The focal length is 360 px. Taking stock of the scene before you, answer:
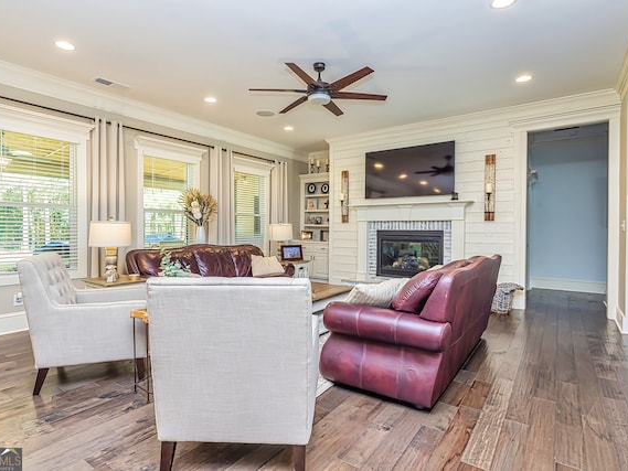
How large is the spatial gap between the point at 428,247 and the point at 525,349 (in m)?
2.48

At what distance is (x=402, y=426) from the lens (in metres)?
2.01

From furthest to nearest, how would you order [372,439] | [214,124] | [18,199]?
[214,124]
[18,199]
[372,439]

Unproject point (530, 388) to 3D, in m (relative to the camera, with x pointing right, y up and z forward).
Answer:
(1.50, -1.06, 2.52)

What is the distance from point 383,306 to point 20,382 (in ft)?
8.57

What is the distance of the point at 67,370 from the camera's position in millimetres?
2757

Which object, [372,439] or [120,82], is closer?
[372,439]

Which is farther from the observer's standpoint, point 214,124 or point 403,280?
point 214,124

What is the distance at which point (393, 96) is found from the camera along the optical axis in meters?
4.42

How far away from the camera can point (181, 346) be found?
4.61ft

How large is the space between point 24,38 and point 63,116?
1.09 metres

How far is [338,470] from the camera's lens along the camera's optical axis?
64.3 inches

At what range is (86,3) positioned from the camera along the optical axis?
8.39 ft

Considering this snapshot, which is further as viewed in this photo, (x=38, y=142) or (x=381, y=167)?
(x=381, y=167)

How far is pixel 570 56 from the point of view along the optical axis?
345cm

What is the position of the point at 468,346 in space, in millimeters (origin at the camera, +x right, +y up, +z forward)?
(1206, -871, 2830)

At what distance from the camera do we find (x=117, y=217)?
4.42 m

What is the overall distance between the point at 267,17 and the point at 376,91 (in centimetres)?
184

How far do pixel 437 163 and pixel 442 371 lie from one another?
12.8 feet

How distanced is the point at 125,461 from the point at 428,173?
5.04 m

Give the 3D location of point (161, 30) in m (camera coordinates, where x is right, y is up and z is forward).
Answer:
(-1.25, 1.69, 2.92)

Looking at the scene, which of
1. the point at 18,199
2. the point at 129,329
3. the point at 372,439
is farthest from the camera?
the point at 18,199

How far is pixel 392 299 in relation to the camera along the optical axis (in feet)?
8.01
